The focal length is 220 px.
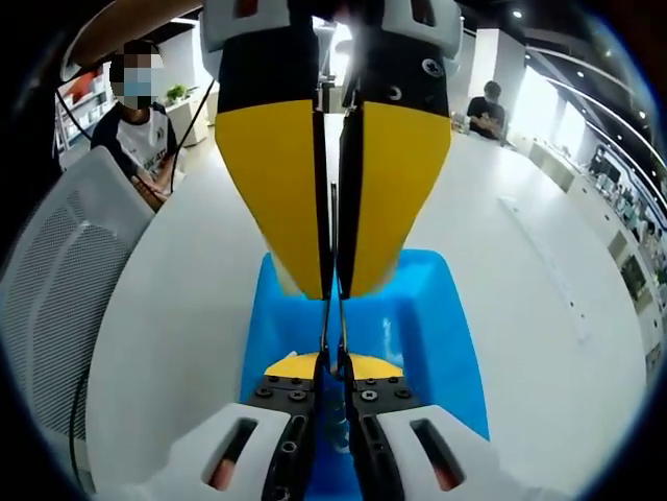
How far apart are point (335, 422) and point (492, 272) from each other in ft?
0.702

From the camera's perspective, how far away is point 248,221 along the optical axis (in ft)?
0.771

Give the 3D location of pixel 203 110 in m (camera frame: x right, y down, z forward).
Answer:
(-2.083, -2.286, 2.454)

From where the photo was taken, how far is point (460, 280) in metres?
0.193

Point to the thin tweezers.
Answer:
[343,323]

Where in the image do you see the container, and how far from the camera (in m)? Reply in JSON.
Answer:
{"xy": [427, 325], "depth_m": 0.144}

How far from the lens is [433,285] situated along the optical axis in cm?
14.3

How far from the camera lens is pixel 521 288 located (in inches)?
7.32

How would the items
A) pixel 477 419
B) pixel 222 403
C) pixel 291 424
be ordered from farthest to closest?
pixel 222 403 > pixel 477 419 > pixel 291 424

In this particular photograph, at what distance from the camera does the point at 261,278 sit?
12.4cm

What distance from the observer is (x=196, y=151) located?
221.7cm

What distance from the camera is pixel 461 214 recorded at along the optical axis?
0.267 m

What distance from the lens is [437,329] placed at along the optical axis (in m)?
0.131

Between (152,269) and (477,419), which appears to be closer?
(477,419)

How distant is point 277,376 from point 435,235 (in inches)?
8.63

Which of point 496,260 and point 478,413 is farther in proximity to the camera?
point 496,260

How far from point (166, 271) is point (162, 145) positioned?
0.747 meters

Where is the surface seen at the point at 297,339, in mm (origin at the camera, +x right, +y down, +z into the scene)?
(-27, 60, 148)

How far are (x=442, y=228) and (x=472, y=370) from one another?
18.8cm
